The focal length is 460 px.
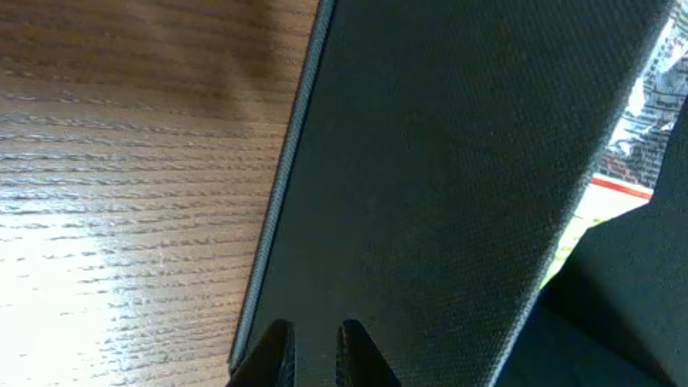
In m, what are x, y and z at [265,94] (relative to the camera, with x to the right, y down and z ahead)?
(-0.022, -0.027, 0.125)

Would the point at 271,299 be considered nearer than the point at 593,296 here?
Yes

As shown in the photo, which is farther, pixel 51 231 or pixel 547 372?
pixel 547 372

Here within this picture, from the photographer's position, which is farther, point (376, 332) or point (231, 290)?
point (231, 290)

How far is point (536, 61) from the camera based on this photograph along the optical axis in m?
0.073

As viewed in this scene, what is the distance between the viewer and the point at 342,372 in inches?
3.10

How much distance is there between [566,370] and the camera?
0.730 ft

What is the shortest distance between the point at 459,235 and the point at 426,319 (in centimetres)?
1.8

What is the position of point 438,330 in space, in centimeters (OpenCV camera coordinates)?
(1.7, 2.6, 8.9)

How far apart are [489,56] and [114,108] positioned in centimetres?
8.2

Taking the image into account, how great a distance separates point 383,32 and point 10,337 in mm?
119

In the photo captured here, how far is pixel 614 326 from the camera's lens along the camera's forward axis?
0.241 m

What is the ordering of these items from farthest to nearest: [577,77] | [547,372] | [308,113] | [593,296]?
[593,296]
[547,372]
[308,113]
[577,77]

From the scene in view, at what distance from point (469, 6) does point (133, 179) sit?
0.287 ft

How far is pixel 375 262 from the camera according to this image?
10.3cm

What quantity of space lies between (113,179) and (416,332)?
80 mm

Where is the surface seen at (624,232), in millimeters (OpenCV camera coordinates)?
(139, 19, 239)

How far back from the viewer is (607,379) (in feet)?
0.729

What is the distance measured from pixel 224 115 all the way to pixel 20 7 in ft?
0.165

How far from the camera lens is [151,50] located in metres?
0.104

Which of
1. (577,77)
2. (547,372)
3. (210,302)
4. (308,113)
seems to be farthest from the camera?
(547,372)

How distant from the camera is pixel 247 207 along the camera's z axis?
0.138 m

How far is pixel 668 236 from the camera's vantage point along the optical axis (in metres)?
0.226
